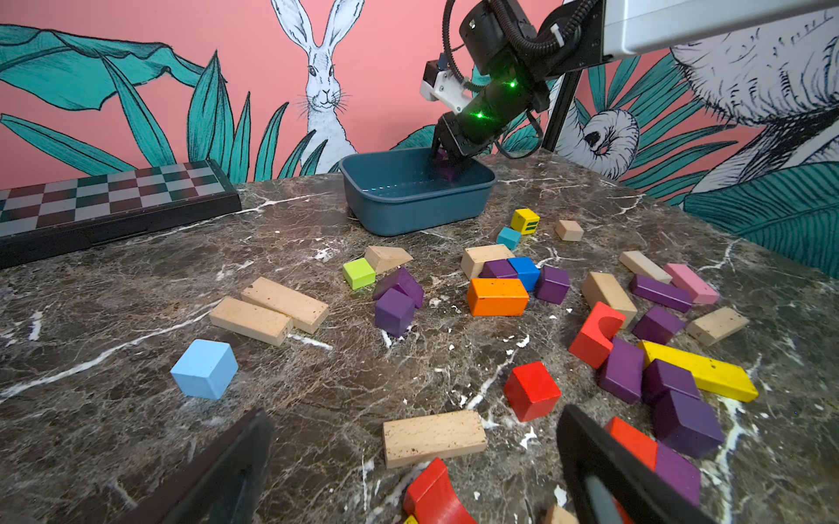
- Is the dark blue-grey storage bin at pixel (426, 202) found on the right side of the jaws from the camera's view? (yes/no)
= Yes
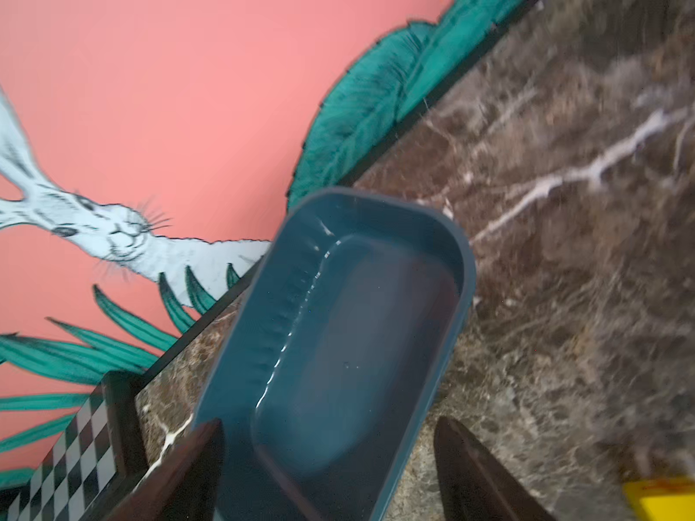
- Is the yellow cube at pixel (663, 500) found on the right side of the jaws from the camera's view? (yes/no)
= Yes
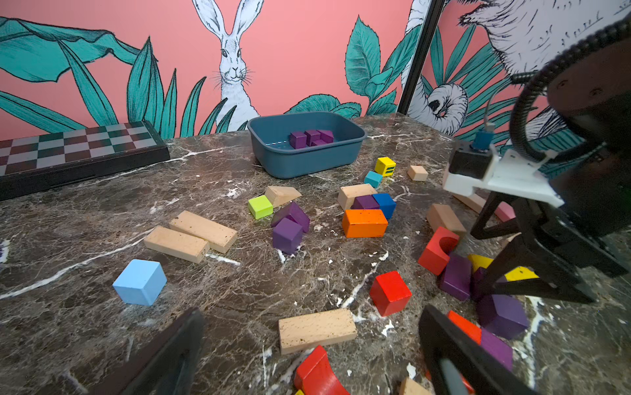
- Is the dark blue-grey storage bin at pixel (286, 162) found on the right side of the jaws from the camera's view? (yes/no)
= No
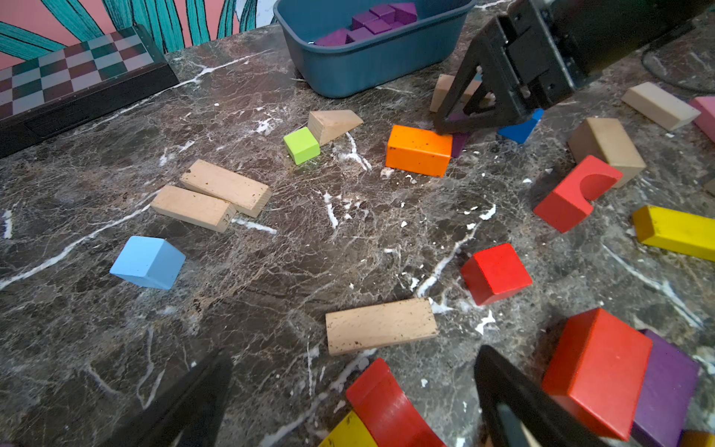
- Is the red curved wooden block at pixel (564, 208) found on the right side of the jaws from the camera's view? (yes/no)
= Yes
